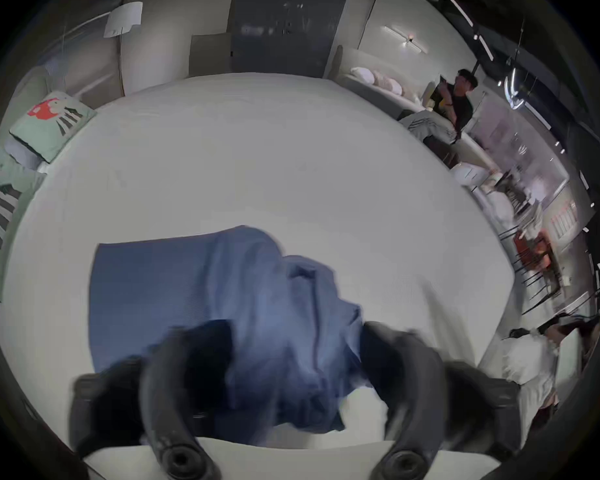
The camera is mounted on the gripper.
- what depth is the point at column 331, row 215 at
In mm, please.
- ~239 mm.
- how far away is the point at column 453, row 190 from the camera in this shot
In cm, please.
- ~42.9 cm.
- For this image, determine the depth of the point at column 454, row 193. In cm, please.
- ~41.9 cm.
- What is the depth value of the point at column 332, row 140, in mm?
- ~366 mm.
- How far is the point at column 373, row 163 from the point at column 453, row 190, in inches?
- ~12.9 in.
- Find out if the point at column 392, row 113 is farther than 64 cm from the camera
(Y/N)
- Y.
